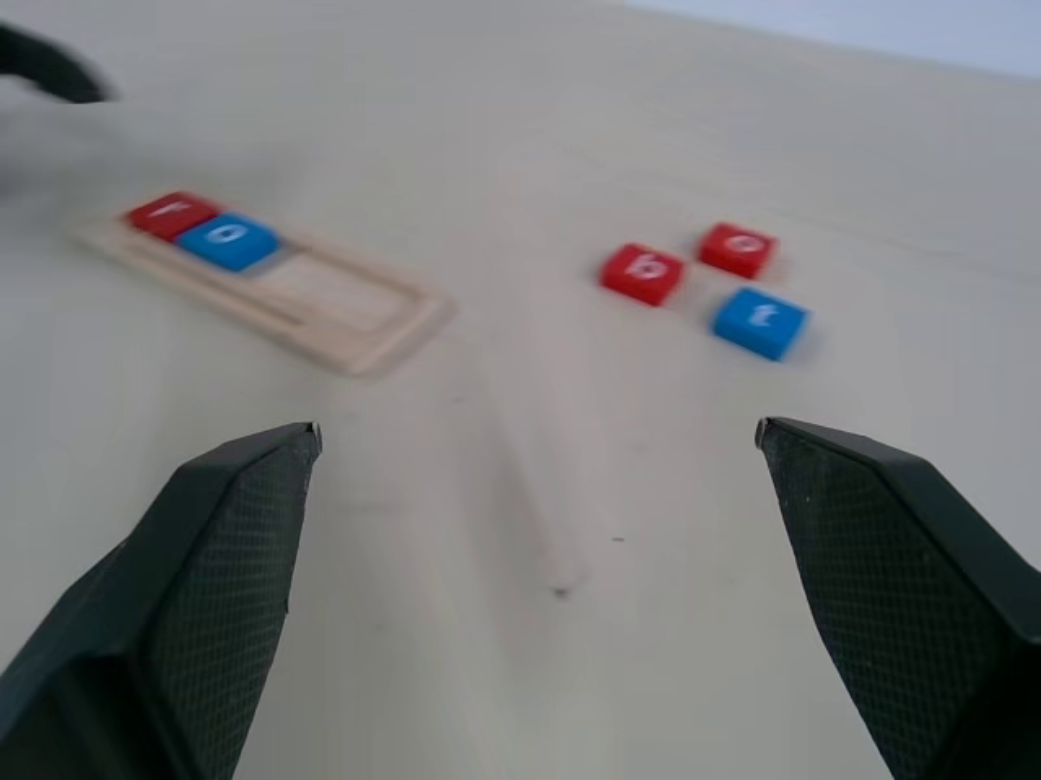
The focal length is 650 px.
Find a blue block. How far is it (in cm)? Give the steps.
Pixel: (765, 324)
Edge pixels: (724, 306), (795, 337)
Size in the image = √((795 − 724)² + (337 − 306)²) = 77 px
Physical size ≈ 3.2 cm
Distance from the camera = focal length × physical size / size in the image = 650 × 3.2 / 77 = 27.0 cm
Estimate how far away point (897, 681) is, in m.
0.07
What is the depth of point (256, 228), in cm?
30.5
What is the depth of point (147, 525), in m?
0.07
